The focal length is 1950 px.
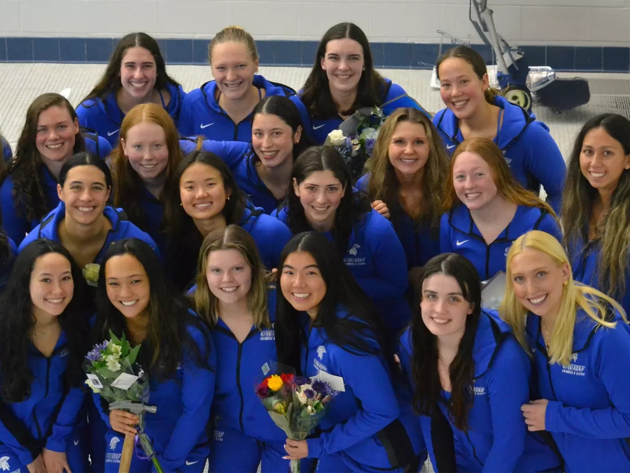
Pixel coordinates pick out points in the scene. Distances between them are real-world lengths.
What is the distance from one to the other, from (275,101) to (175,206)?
0.81 m

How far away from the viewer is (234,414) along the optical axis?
7.94m

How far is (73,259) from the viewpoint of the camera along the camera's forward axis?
306 inches

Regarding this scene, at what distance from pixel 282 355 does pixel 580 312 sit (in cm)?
137

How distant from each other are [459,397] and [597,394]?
1.70 feet

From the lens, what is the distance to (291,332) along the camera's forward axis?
7644 millimetres

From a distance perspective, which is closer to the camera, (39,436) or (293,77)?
(39,436)

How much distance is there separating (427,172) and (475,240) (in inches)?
27.9

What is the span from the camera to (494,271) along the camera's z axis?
317 inches

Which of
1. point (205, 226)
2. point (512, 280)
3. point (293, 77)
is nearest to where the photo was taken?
point (512, 280)

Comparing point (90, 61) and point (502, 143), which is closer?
point (502, 143)

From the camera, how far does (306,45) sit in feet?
57.9

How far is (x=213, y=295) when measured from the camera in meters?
7.73

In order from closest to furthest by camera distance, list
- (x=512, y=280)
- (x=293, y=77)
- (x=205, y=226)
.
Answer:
(x=512, y=280) < (x=205, y=226) < (x=293, y=77)

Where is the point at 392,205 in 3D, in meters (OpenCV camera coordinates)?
(0.34, -0.14, 8.67)

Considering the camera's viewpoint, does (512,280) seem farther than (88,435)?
No

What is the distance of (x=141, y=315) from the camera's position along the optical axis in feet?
25.5

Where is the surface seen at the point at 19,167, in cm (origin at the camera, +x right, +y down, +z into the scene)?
(-139, -33, 914)

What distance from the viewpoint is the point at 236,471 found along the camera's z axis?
8066mm

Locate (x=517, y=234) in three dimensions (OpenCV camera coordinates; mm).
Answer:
(822, -6, 7924)

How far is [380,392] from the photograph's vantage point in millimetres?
7360

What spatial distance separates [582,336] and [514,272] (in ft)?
1.10

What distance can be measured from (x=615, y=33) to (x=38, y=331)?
10.3 meters
